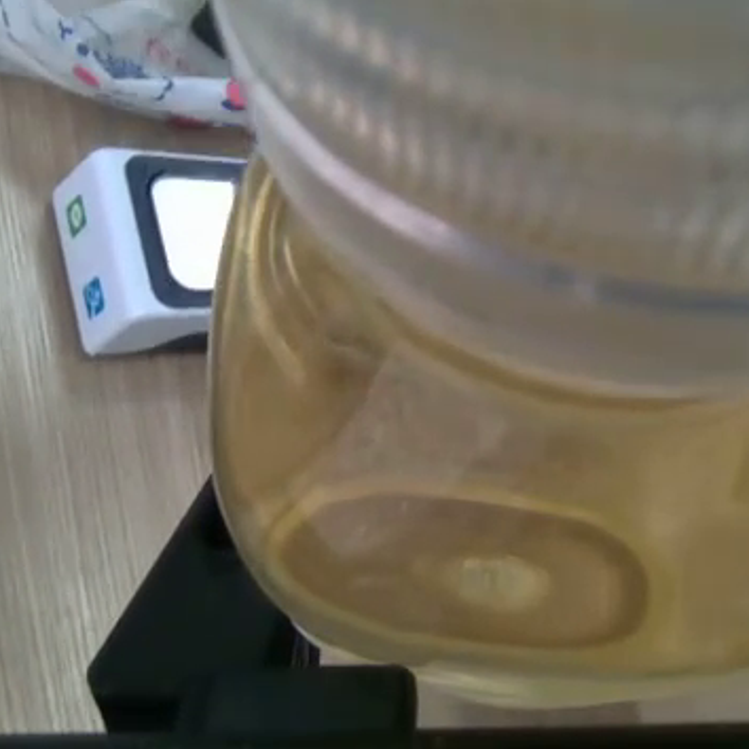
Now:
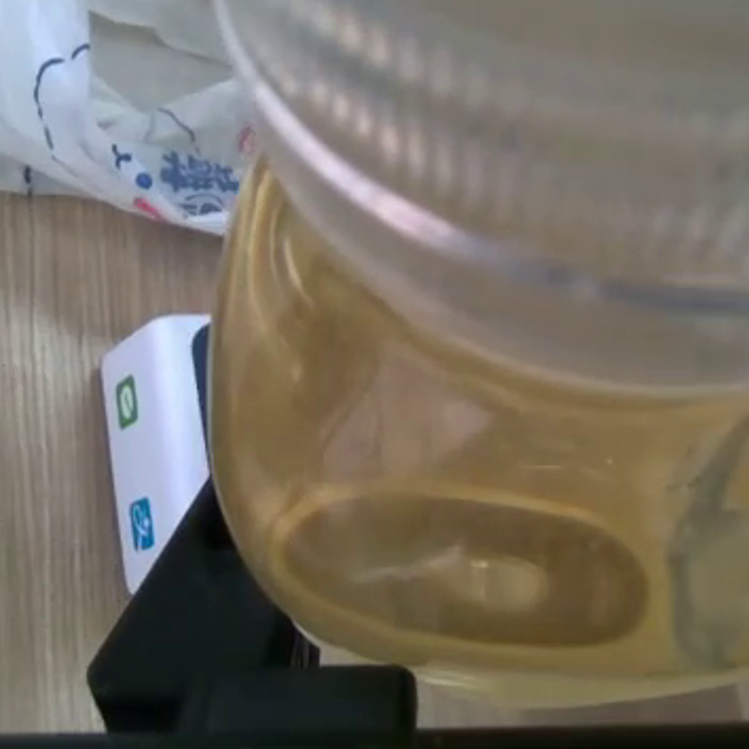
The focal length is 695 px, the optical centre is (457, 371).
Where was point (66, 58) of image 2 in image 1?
out of view
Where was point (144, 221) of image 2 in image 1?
[81, 94]
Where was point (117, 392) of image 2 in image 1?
[67, 210]
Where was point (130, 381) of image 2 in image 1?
[78, 200]
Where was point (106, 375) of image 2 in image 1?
[57, 202]
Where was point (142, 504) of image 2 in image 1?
[94, 283]
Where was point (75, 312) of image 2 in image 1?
[27, 160]
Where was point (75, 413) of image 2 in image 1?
[34, 231]
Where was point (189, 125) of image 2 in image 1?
[107, 31]
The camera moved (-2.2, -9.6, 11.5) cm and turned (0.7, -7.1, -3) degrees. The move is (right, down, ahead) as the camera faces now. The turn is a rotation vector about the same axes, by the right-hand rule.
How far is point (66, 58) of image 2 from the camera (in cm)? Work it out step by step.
Same point in image 1: out of view, so can't triangulate
Estimated depth ~ 23.4 cm
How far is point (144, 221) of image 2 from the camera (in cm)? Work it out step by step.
Same point in image 1: (81, 94)
Lens distortion: small
With the camera's turn undone = (81, 94) rotated by (-0.7, 7.1, 3) degrees = (201, 103)
Parallax in y = 103 - 221 = -118 px
Pixels from centre = 103 - 371 = -268 px
Depth = (focal length * move down - pixels from centre * move ahead) / parallax = (695 * (-9.6) - (-268) * 11.5) / (-118) = (-6672 - (-3082)) / (-118) = -3590 / (-118) = 30.4 cm
